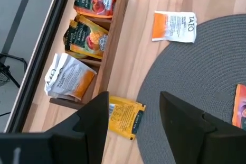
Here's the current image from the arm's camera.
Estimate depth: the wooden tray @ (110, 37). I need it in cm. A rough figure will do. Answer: 30 centimetres.
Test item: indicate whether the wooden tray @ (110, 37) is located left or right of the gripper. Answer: Left.
